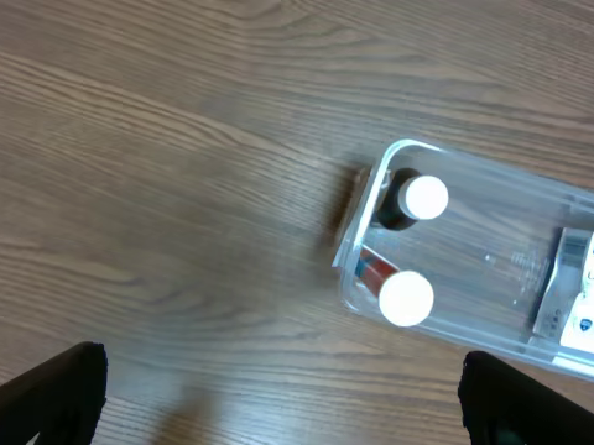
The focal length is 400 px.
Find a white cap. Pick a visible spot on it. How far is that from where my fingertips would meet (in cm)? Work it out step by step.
Where the fingertips would meet: pixel (278, 365), depth ~ 9.5 cm
White cap: pixel (406, 297), depth ~ 24.7 cm
Ahead = object depth - fingertip depth = 24.7 - 9.5 = 15.2 cm
Right of the fingertips ~ 7.7 cm
Down from the fingertips ~ 1.2 cm
Total distance = sqrt(ahead**2 + right**2 + down**2) = sqrt(15.2**2 + 7.7**2 + 1.2**2) = 17.1 cm
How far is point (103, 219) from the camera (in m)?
0.373
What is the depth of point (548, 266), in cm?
39.9
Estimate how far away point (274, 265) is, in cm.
38.5
